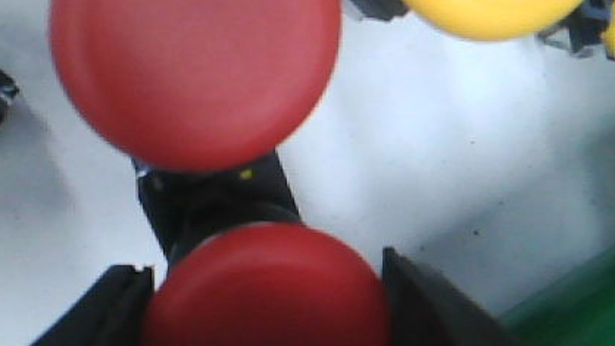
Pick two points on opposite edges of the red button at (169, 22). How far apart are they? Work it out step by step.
Real span ≈ 3.7 cm
Opposite edges: (50, 22), (339, 22)
Span in pixels = 339 - 50 = 289 px
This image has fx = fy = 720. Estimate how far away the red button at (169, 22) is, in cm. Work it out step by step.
Depth = focal length × real span / span in pixels = 720 × 3.7 / 289 = 9.2 cm
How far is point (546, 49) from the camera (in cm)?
19.6
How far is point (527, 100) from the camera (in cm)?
19.9
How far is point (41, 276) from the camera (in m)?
0.174
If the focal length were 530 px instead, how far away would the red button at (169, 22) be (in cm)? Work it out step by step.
Depth = focal length × real span / span in pixels = 530 × 3.7 / 289 = 6.8 cm
